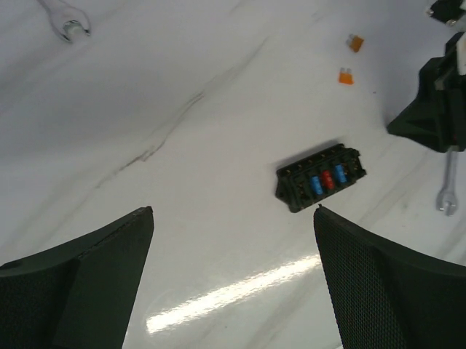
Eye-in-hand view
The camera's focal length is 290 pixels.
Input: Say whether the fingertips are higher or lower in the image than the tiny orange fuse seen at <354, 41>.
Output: In the image, the fingertips appear lower than the tiny orange fuse seen at <354, 41>.
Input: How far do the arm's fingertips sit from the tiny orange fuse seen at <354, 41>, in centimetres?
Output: That's about 32.2 centimetres.
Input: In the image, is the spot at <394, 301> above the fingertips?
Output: No.
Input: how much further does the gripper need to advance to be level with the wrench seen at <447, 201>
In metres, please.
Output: That'd be 0.143 metres.
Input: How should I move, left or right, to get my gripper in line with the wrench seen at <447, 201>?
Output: Right, I think.
